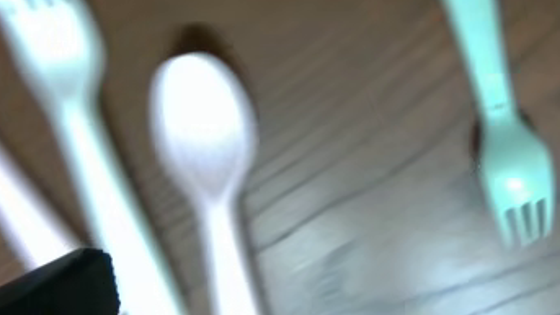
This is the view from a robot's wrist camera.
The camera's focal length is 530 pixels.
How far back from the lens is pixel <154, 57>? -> 0.196 meters.
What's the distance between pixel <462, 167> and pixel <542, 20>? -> 0.062 meters.
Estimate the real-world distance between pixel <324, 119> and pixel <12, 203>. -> 0.125 meters.
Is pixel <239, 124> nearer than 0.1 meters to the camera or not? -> No.
